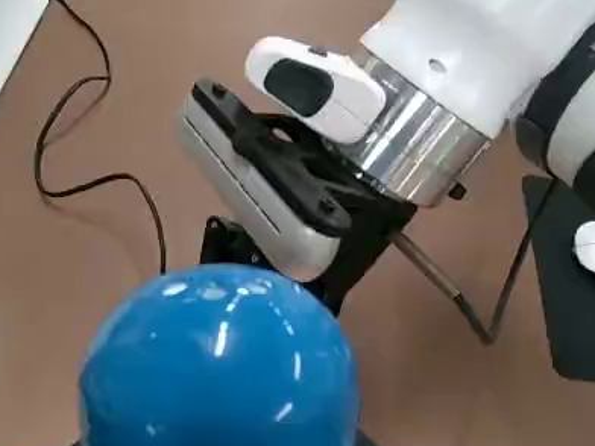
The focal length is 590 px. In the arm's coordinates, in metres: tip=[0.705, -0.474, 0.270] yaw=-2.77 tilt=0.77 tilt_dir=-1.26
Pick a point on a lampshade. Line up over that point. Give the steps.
Lampshade: pixel (219, 381)
Spot straight below the gripper: (238, 414)
Error right in the picture: about -0.002 m
Error up in the picture: about -0.012 m, ignoring height (the point only appears above the landing spot because of the viewpoint)
Picture right, in the arm's axes = (cos(yaw), sin(yaw)) = (cos(-2.77), sin(-2.77)) = (-0.932, -0.363)
Picture up, in the arm's axes = (-sin(yaw), cos(yaw)) = (0.363, -0.932)
Move = error right * picture right + error up * picture up = -0.002 * (-0.932, -0.363) + (-0.012) * (0.363, -0.932) = (-0.002, 0.012) m
Goal = tip + move = (0.705, -0.474) + (-0.002, 0.012) = (0.703, -0.462) m
Length of the move = sqrt((-0.002)^2 + 0.012^2) = 0.012 m
Lined up already (within 0.02 m)? 0.012 < 0.02, so yes
